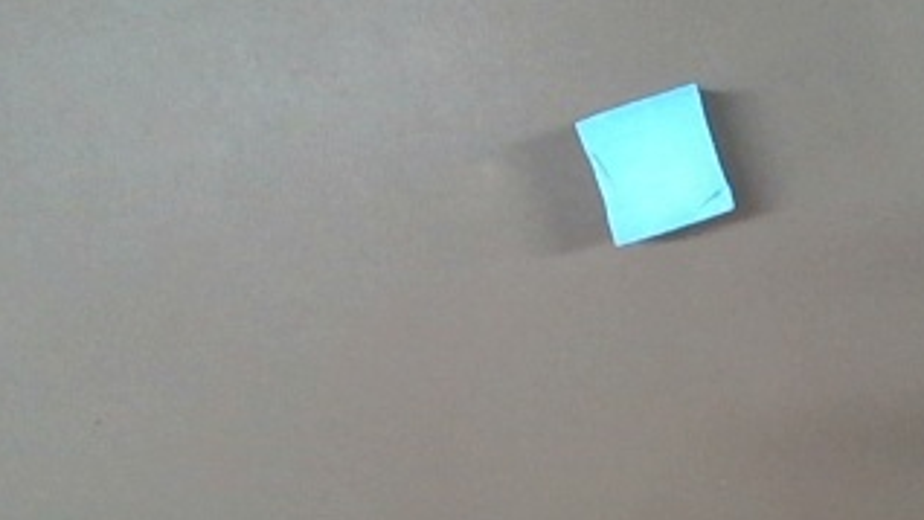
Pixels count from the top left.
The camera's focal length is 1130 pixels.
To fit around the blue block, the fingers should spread 6 centimetres.
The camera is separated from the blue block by 57 centimetres.
